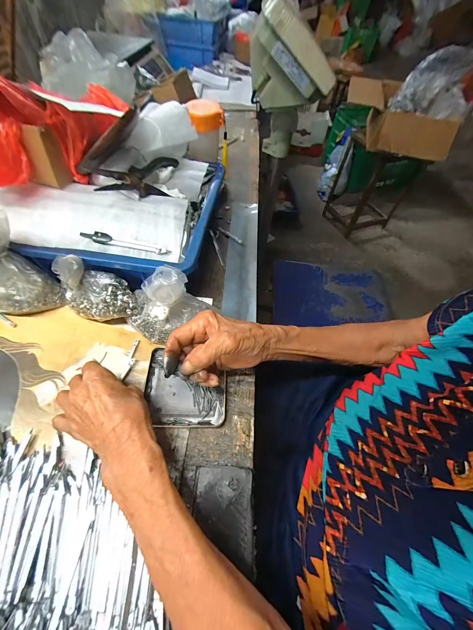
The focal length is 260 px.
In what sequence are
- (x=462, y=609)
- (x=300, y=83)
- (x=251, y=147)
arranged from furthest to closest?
1. (x=251, y=147)
2. (x=300, y=83)
3. (x=462, y=609)

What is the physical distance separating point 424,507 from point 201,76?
4.694 ft

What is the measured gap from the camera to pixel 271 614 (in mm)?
170

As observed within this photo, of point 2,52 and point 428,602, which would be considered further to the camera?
point 2,52

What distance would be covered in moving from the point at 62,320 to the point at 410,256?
1.668 metres

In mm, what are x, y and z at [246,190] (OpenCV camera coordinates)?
(23, -284, 587)

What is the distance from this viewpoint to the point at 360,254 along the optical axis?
144.1 cm

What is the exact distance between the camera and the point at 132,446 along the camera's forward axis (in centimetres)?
20.8

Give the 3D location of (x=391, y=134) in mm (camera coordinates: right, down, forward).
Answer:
(607, -704, 1006)

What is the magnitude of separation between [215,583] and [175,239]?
339 millimetres

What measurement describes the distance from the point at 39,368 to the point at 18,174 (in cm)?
25.6

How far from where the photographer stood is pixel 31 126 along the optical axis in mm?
315

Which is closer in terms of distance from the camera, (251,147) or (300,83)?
(300,83)

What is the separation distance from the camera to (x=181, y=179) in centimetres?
42.4

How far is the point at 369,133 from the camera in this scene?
3.428ft

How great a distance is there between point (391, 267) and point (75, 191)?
1.467 metres

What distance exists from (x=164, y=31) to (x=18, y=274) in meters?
1.594

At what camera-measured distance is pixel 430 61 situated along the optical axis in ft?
3.562

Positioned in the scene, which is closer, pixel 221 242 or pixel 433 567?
pixel 433 567

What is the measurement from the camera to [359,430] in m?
0.268

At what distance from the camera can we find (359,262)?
4.654ft

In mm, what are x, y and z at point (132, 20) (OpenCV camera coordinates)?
(-495, -1401, 1226)

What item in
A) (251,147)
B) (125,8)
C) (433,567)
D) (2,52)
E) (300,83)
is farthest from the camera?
(125,8)
